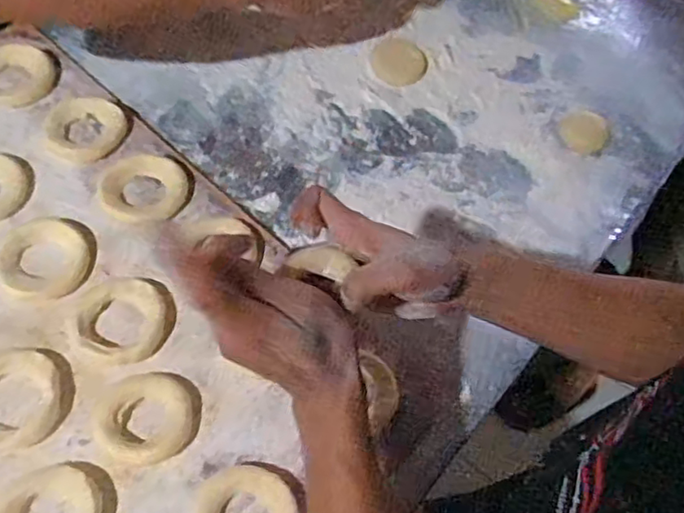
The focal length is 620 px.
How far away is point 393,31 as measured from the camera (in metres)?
0.740

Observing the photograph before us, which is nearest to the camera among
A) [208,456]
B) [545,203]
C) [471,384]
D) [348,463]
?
[348,463]

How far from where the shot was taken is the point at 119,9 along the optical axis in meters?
0.551

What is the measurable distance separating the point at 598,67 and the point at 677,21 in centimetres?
16.2

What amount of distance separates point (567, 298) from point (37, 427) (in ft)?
1.306

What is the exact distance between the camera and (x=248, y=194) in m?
0.612

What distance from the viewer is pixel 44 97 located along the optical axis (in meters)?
0.634

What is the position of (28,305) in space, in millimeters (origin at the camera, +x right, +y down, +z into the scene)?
(-260, 41, 515)

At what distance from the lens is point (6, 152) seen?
0.595 metres

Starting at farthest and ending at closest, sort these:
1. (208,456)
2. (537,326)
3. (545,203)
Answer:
(545,203) → (208,456) → (537,326)

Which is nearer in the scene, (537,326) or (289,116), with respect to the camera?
(537,326)

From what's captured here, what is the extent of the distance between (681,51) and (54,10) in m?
0.729

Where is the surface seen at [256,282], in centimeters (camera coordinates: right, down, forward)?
(-4.8, 1.4, 34.6)

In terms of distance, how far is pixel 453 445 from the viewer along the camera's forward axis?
0.508 m

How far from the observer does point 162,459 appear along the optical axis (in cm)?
46.7

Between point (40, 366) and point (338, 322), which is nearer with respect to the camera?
point (338, 322)

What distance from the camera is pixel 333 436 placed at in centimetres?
36.9

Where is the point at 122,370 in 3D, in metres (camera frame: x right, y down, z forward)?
(-0.177, 0.092, 0.501)

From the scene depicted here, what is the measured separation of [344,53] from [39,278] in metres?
0.408

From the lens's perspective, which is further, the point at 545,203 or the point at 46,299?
the point at 545,203

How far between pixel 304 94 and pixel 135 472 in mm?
418

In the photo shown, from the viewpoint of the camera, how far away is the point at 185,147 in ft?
2.072

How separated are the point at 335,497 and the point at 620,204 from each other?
17.42 inches
